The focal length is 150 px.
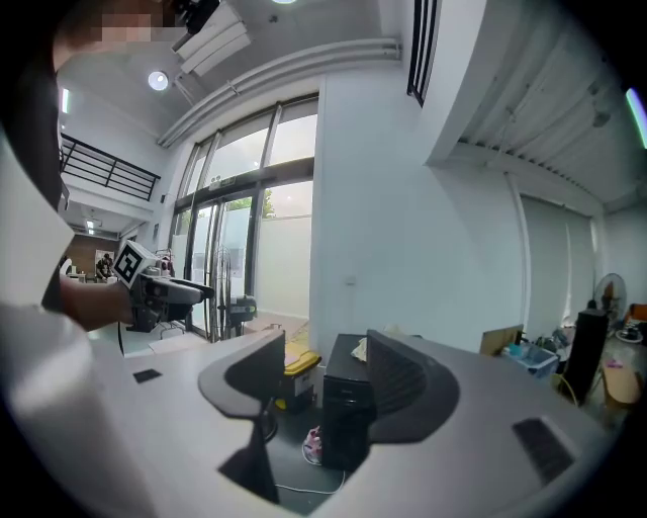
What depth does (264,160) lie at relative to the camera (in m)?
2.06

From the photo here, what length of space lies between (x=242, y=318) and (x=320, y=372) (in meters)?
0.86

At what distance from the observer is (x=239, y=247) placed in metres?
2.10

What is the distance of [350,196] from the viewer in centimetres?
140.3

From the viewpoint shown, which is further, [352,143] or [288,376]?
[352,143]

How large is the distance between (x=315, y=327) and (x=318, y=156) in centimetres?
181.2

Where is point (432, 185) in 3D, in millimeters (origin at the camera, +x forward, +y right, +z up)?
(1209, 1066, 691)

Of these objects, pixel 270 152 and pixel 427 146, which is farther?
pixel 270 152

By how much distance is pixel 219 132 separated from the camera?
2692 mm

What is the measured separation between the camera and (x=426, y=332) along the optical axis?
111.0 centimetres

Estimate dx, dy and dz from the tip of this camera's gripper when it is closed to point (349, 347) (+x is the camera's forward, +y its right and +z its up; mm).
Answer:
(732, 172, -498)

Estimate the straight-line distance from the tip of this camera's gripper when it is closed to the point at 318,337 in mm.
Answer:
1434

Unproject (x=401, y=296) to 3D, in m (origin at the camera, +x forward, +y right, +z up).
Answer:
(1.204, 0.687, -0.346)

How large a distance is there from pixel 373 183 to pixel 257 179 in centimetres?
166.8

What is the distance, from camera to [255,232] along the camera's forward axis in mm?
2006

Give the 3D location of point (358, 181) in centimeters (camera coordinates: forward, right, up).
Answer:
(139.5, 35.8, 74.4)

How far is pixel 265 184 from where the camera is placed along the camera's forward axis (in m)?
2.07

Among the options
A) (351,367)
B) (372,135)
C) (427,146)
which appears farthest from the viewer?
(372,135)

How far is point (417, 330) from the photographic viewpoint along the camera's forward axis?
3.723 feet

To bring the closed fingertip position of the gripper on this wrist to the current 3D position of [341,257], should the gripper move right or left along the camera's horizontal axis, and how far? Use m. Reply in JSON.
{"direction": "right", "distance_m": 0.180}

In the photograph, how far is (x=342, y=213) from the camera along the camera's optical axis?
1.41 meters

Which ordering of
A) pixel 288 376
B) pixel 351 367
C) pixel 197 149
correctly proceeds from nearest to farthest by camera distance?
pixel 351 367, pixel 288 376, pixel 197 149

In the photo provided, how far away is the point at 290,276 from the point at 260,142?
243.7 centimetres

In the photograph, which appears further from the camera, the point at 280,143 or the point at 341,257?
the point at 280,143

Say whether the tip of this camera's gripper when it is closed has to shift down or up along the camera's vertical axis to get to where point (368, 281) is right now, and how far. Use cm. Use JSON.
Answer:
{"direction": "down", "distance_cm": 16.5}

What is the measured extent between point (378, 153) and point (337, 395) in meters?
1.96

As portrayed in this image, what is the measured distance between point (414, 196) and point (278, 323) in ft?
6.62
